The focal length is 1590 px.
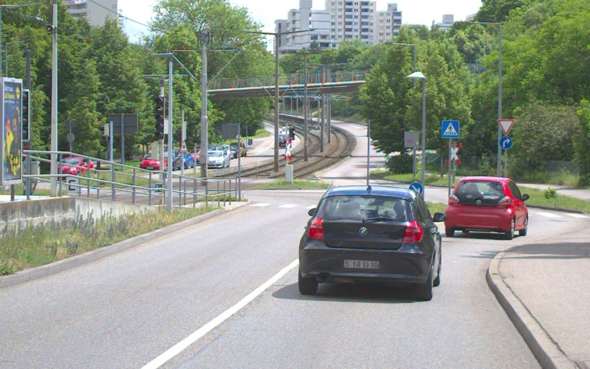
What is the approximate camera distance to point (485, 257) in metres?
29.5

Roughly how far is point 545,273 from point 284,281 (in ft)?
13.7

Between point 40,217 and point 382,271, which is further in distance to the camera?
point 40,217

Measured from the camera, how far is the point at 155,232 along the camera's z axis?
32070 millimetres

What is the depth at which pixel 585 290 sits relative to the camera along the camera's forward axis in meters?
20.6

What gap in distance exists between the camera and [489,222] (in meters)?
36.8

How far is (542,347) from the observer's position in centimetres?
1501

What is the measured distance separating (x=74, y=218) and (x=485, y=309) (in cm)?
1366

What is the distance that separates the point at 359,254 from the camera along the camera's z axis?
19217 millimetres

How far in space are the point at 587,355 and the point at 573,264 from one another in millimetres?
12910

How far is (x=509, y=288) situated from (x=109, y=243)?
8.64 metres

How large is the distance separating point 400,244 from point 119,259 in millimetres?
8214

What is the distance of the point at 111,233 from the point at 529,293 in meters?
9.77

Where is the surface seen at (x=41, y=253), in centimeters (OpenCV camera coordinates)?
(-372, 100, 2317)

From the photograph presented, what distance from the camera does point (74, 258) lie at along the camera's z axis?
24.4m

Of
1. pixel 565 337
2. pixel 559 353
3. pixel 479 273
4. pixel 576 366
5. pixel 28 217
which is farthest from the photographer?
pixel 28 217

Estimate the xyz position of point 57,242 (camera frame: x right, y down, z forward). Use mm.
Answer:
(-4138, 1017, 27649)

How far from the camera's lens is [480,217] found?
36.8 meters

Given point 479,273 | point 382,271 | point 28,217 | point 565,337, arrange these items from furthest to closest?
point 28,217 > point 479,273 > point 382,271 > point 565,337

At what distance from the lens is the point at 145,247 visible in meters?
29.3

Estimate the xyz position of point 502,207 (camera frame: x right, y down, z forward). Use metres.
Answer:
(4.75, 0.53, 36.62)

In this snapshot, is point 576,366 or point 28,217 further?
point 28,217

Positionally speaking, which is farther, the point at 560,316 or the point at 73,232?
the point at 73,232
